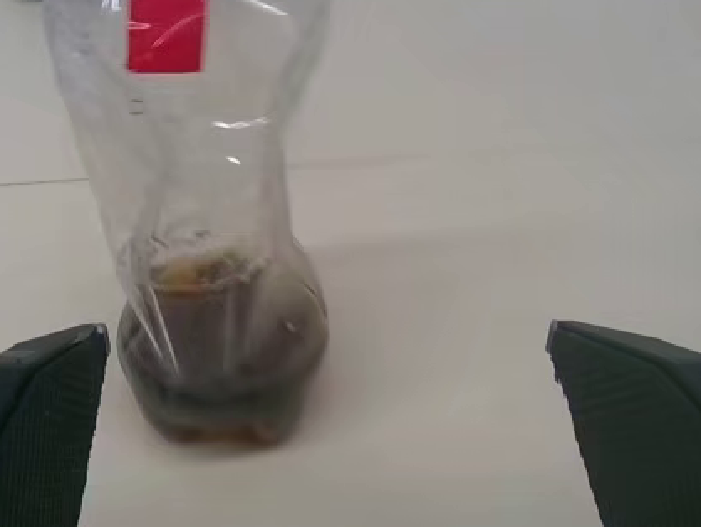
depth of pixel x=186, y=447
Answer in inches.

About 6 in.

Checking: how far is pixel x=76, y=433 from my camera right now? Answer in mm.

About 81 mm.

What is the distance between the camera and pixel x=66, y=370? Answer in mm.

About 79 mm.

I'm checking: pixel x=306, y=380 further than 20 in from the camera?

No.

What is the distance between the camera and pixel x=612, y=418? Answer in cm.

About 9 cm.

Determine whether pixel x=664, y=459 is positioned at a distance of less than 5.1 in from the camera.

Yes.

